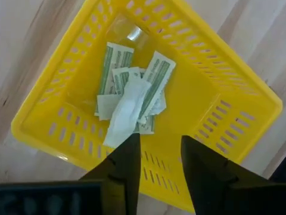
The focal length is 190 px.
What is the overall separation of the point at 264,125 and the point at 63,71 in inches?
5.84

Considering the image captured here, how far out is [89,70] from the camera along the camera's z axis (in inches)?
6.00

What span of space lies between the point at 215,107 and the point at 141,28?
0.10m

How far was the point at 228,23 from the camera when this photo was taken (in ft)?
0.57

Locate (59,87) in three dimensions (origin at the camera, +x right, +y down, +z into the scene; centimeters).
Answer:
(-5.8, -1.4, 13.5)

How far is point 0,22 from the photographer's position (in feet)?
0.43

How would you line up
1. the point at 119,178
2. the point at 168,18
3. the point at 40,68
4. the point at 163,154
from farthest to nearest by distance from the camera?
the point at 163,154 > the point at 40,68 > the point at 168,18 > the point at 119,178

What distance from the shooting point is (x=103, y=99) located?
0.16 m

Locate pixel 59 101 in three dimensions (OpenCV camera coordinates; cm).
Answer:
(-6.3, -0.5, 14.8)

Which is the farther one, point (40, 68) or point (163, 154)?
point (163, 154)

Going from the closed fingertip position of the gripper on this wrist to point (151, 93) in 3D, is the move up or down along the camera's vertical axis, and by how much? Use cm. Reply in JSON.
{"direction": "up", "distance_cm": 3.3}

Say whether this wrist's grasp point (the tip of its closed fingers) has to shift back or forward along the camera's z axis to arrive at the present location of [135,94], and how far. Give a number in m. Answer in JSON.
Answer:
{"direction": "forward", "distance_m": 0.050}

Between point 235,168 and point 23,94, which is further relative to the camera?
point 23,94

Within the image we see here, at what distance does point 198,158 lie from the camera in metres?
0.08

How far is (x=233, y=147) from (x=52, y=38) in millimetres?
164

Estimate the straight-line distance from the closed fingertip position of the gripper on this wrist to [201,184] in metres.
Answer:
0.04

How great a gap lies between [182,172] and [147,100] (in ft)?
0.27

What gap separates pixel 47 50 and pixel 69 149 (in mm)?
77

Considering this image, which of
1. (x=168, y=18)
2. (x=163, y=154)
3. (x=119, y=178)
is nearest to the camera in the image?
(x=119, y=178)

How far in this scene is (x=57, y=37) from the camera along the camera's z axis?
0.469 feet

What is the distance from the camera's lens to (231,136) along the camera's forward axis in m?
0.16

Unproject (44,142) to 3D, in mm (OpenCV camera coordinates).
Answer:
(-55, 19, 108)

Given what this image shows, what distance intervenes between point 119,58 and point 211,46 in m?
0.07

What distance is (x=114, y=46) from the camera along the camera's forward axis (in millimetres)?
149

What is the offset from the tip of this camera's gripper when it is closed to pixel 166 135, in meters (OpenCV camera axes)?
(0.011, 0.008, 0.079)

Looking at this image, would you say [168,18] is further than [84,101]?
No

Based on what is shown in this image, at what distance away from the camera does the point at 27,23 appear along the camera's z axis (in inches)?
5.35
